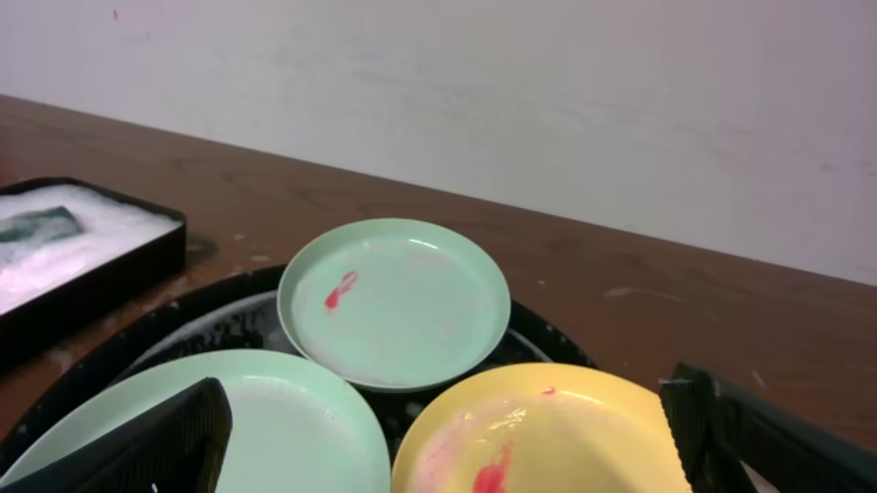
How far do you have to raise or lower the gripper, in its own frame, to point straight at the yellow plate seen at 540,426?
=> Move the gripper 15.3cm down.
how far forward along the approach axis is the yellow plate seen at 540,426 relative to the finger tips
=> The yellow plate seen at 540,426: 13.9cm.
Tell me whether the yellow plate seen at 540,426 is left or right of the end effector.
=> Right, no doubt.
